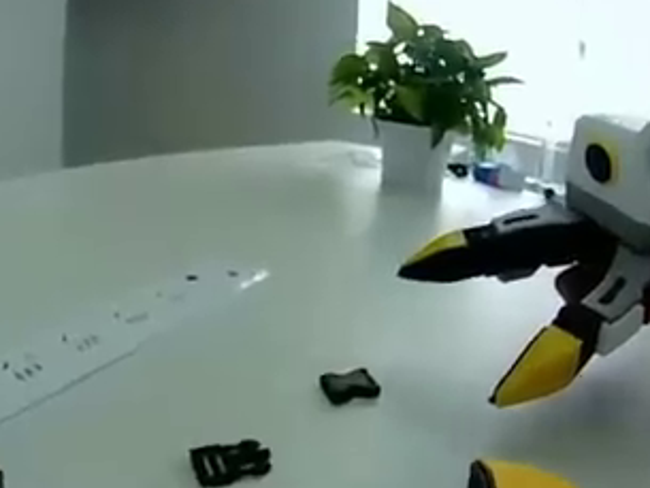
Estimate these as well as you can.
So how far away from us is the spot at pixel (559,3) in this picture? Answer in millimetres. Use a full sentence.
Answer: From the viewpoint of this photo, the spot at pixel (559,3) is 1851mm away.
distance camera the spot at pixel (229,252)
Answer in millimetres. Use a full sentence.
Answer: The distance between the lens and the spot at pixel (229,252) is 415mm.
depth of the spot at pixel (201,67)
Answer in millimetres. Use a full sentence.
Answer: The spot at pixel (201,67) appears at a camera distance of 2641mm.
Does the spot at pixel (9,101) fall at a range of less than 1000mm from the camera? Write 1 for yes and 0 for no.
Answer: 0
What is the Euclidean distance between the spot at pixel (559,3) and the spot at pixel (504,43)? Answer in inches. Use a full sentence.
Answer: Between the spot at pixel (559,3) and the spot at pixel (504,43), the distance is 16.1in.
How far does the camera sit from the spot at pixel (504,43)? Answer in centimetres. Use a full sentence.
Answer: The spot at pixel (504,43) is at a depth of 204.0cm.
